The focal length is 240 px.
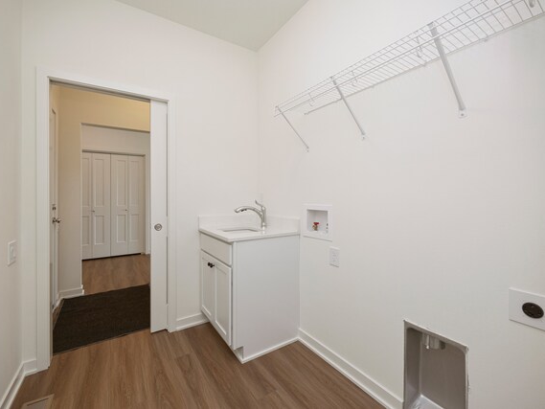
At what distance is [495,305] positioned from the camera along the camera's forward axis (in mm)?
1033

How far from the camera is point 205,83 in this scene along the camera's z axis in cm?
223

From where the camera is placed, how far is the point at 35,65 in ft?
5.16

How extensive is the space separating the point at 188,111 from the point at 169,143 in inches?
13.7

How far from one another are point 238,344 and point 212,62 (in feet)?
7.90

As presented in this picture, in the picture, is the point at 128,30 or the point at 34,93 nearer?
the point at 34,93

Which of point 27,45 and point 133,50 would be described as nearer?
point 27,45

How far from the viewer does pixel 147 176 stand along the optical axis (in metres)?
4.55

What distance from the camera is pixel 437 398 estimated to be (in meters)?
1.29

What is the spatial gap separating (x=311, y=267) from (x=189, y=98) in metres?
1.80

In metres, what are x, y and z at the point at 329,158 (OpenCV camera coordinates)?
(0.40, -0.33, 1.73)

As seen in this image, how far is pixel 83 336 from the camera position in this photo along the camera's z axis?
6.39 feet

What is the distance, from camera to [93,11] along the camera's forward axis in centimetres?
176

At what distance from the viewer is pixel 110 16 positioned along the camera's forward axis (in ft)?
5.97

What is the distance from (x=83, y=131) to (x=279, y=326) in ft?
14.2

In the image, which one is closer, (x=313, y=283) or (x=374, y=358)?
(x=374, y=358)

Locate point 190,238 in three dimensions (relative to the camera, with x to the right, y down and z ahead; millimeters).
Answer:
(-748, 311, 2159)

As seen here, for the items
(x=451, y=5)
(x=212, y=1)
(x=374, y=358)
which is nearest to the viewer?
(x=451, y=5)

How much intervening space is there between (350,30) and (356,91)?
0.41 m

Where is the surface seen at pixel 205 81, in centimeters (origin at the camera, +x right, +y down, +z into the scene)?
(-63, -114, 223)

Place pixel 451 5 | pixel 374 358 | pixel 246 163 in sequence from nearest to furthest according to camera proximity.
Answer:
1. pixel 451 5
2. pixel 374 358
3. pixel 246 163

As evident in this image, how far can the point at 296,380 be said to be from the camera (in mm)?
1563

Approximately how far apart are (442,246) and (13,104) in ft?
8.27
